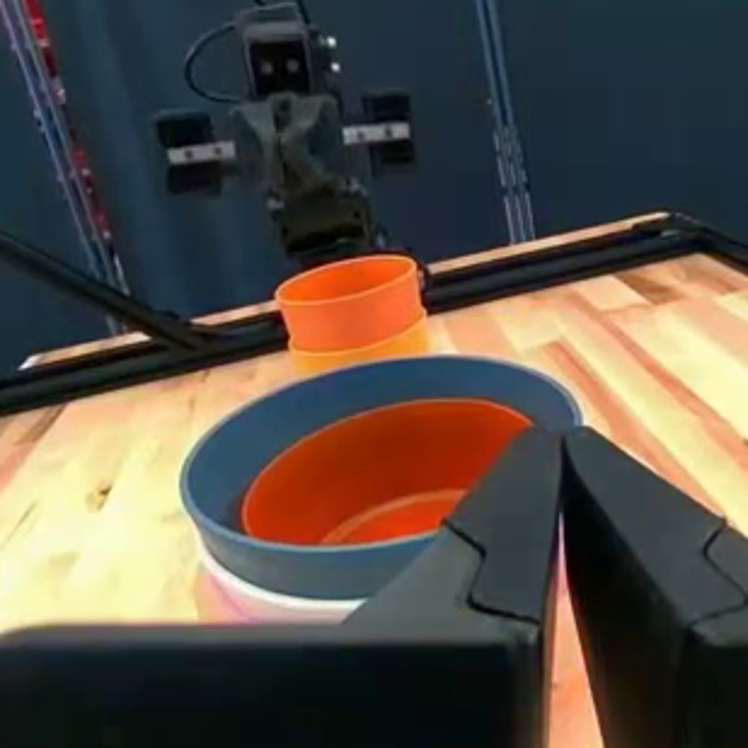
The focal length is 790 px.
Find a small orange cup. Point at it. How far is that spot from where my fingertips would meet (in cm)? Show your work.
Where the fingertips would meet: at (565, 466), depth: about 10.9 cm
Small orange cup: at (349, 303), depth: about 40.3 cm
Ahead = object depth - fingertip depth = 40.3 - 10.9 = 29.4 cm
Right of the fingertips: about -8.2 cm
Down from the fingertips: about -3.3 cm
Total distance = sqrt(ahead^2 + right^2 + down^2) = sqrt(29.4^2 + (-8.2)^2 + (-3.3)^2) = 30.7 cm
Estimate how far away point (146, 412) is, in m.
0.657
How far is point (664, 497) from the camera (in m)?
0.081
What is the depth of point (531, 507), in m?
0.078
